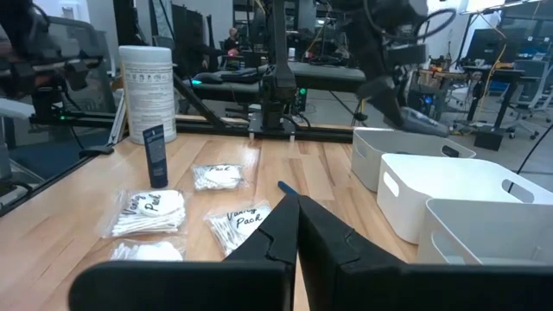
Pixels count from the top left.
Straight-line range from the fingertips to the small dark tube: 388 millimetres.
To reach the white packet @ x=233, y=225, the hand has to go left.
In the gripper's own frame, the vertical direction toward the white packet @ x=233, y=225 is down.
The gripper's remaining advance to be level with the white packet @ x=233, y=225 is 205 millimetres.
